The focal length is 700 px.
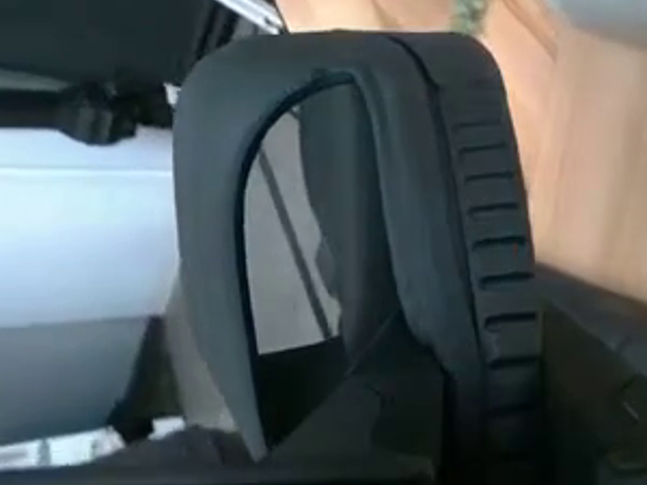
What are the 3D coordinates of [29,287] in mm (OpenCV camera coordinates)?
(-1465, 220, 3741)

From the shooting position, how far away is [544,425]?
67 millimetres

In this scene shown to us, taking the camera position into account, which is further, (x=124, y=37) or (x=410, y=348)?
(x=124, y=37)

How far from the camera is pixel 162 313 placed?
14.005ft

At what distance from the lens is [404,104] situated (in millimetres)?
91

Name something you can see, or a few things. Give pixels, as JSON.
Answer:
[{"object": "wide strap", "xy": [356, 199]}]

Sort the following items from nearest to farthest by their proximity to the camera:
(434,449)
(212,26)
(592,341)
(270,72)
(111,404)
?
(434,449) → (592,341) → (270,72) → (212,26) → (111,404)

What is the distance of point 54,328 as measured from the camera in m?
4.018

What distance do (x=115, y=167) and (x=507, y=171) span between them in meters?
3.470

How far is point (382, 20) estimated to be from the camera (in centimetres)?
57.6

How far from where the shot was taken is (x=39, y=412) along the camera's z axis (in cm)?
419.9

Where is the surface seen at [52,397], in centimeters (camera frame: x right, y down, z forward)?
(-150.1, 86.5, 419.7)

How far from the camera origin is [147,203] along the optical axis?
12.009 ft

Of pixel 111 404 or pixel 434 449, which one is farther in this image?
pixel 111 404

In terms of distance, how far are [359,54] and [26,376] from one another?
436.1 centimetres

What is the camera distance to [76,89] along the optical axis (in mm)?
917

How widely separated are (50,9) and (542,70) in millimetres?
3225

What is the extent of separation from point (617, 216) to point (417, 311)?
0.260 m
